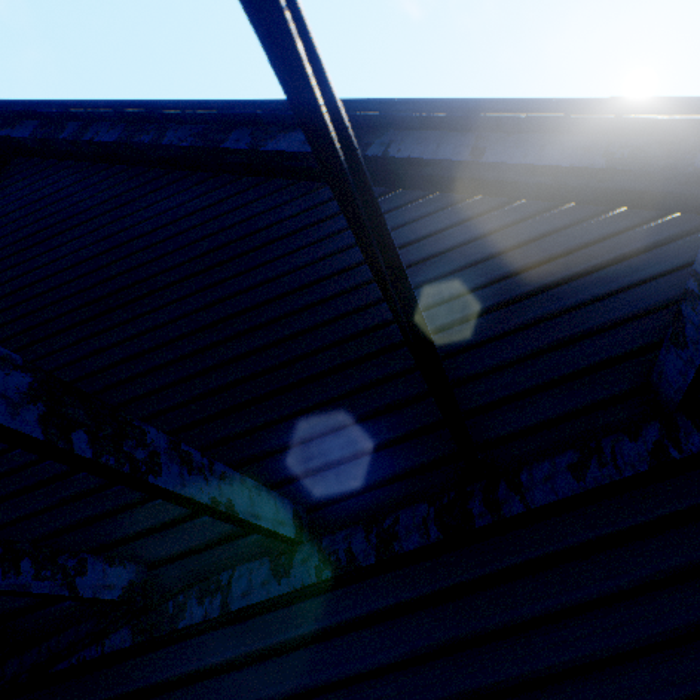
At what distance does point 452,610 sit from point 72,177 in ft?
15.5

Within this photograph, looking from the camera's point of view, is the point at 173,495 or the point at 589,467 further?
the point at 589,467

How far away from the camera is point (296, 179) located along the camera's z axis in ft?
11.1

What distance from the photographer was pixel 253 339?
275 cm

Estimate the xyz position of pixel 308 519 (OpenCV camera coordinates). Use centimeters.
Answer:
(-17, 74, 208)

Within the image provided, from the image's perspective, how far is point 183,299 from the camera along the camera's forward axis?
3.15 meters

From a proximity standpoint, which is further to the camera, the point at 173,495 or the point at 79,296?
the point at 79,296

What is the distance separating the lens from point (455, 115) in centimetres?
235

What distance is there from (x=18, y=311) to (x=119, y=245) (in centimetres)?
86

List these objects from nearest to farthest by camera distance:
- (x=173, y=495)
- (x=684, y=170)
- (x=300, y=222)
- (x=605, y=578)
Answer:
(x=173, y=495)
(x=605, y=578)
(x=684, y=170)
(x=300, y=222)

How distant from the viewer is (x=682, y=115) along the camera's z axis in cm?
185

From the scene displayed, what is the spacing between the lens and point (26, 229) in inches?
171

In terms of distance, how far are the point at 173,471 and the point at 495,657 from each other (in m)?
1.24

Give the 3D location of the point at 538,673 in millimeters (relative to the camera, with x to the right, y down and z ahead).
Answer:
(634, 1086, 1487)

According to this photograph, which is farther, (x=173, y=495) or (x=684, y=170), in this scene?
(x=684, y=170)

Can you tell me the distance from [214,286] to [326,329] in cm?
92

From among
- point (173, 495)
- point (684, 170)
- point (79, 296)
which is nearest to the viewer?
point (173, 495)

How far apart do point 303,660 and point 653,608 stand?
1.27 m

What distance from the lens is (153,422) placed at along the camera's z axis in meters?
2.70

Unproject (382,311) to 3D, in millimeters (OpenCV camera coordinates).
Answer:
(184, -202, 2527)

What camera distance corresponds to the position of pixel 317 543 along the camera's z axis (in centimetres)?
195

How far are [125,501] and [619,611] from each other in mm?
2265

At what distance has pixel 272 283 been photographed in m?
2.94
